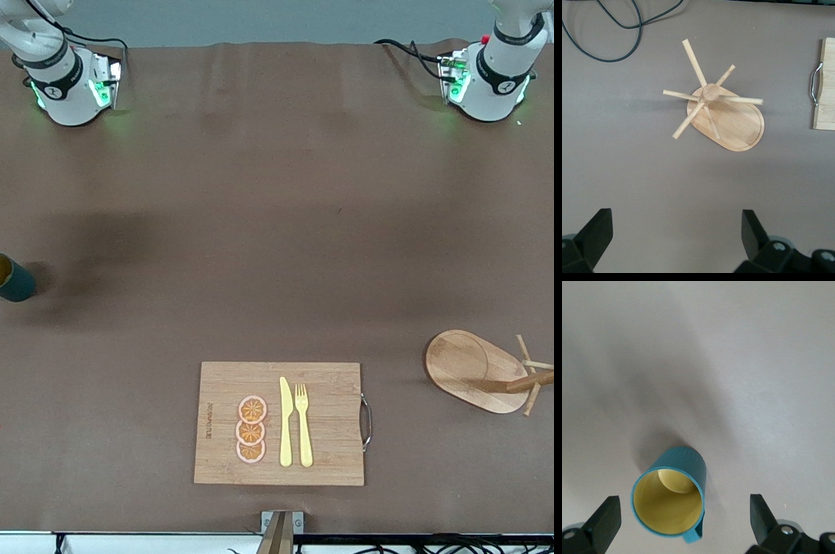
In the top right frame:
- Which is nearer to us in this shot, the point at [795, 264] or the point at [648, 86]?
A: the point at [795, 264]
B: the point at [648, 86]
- A
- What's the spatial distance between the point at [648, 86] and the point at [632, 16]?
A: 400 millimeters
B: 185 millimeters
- B
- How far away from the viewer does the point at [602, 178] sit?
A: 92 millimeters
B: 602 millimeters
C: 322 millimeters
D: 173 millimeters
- B
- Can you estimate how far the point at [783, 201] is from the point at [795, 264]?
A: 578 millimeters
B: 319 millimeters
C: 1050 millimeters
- A
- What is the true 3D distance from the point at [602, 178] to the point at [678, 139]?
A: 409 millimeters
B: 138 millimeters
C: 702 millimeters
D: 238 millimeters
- D
